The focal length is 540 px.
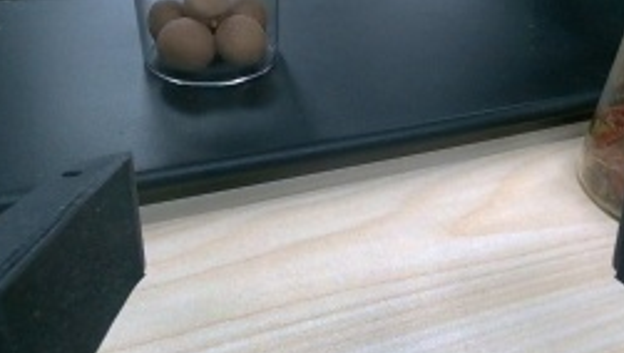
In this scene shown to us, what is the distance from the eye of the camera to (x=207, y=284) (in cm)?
16.4

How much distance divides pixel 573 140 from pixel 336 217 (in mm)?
113

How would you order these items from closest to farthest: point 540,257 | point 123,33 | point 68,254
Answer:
point 68,254 → point 540,257 → point 123,33

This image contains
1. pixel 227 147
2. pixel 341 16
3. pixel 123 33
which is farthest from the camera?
pixel 341 16

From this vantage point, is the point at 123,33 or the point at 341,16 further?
the point at 341,16

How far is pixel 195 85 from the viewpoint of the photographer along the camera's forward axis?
9.25 inches

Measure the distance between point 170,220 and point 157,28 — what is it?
0.087m

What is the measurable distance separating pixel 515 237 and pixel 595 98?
8.7 cm

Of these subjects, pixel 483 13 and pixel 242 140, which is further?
pixel 483 13

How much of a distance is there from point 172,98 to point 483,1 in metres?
0.204

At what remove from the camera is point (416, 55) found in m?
0.264

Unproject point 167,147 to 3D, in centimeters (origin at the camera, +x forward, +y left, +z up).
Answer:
(20.2, 5.3, 1.1)

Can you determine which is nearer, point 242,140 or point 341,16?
point 242,140

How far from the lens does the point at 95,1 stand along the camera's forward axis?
0.304 metres

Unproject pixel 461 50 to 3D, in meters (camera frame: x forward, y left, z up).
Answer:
(0.270, -0.077, 0.064)

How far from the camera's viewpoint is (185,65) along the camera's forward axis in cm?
22.9

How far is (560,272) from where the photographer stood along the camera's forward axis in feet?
0.554

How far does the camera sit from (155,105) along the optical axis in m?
0.223

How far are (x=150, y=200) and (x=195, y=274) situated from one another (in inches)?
1.46

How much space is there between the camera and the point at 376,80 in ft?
0.801

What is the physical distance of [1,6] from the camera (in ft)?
0.971

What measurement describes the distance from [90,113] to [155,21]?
4.6 centimetres

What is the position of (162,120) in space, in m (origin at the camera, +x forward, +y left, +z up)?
(0.215, 0.059, 0.022)
